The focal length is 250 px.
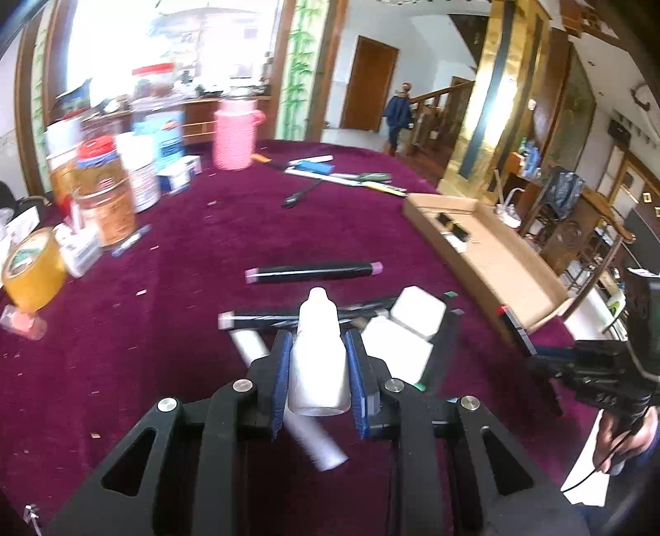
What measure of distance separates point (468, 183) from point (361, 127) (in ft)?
11.361

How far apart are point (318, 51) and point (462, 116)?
2.863 m

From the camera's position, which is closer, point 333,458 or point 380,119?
point 333,458

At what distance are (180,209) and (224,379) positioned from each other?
0.269 metres

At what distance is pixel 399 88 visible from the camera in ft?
13.233

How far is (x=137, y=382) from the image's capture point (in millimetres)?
152

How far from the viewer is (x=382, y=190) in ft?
1.616

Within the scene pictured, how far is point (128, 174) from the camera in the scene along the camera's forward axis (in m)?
0.240

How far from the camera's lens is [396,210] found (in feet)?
1.437

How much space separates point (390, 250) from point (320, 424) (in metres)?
0.249

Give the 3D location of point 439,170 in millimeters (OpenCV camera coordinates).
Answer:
(1437, -1174, 2567)

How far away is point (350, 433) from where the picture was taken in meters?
0.159

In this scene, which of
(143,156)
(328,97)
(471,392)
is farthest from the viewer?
(328,97)

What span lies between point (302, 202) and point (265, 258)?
0.151 m

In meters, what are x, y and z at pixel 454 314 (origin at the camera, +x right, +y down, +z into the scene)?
(0.154, 0.049, 0.251)

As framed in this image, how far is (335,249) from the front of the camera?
320mm

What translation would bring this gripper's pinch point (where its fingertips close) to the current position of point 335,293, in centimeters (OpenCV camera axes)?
(2.0, -1.1, 13.3)

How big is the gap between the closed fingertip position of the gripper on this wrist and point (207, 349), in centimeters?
11.3

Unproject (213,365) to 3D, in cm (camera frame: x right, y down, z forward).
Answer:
(-8.2, 7.6, 18.2)

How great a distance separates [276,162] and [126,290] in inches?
16.15

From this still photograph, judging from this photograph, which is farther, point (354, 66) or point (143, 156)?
point (354, 66)

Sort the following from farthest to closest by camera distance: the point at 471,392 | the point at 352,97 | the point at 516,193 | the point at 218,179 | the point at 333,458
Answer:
1. the point at 352,97
2. the point at 516,193
3. the point at 218,179
4. the point at 471,392
5. the point at 333,458

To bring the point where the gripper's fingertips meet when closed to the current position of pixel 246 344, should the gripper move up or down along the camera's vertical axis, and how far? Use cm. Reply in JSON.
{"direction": "down", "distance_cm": 2.4}

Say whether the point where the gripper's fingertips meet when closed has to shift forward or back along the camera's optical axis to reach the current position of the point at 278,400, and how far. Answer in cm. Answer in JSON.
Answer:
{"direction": "back", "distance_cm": 5.2}

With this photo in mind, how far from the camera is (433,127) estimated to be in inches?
119.00

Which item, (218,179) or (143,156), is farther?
(218,179)

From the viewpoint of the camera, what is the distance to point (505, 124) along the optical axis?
133.2 centimetres
